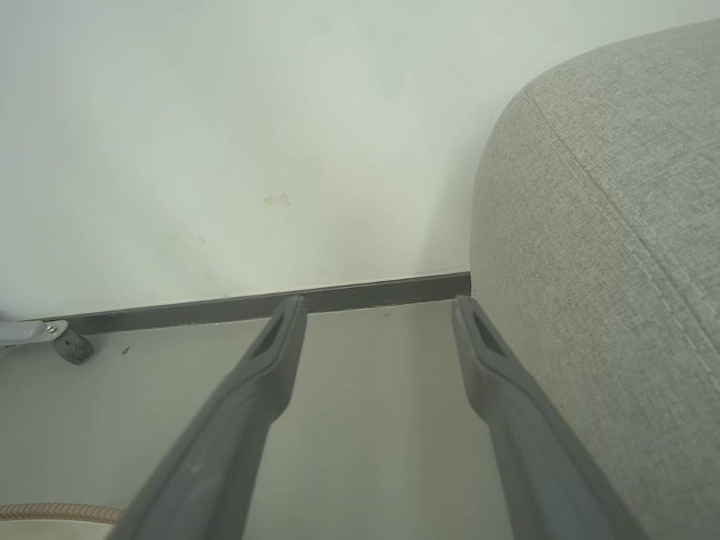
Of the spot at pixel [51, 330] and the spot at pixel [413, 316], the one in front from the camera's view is the spot at pixel [413, 316].
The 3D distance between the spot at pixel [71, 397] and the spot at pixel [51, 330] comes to 12.9 cm.
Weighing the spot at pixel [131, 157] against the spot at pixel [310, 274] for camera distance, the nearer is the spot at pixel [131, 157].
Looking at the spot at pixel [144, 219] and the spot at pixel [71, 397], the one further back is the spot at pixel [71, 397].
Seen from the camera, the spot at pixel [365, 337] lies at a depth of 53.7 cm.
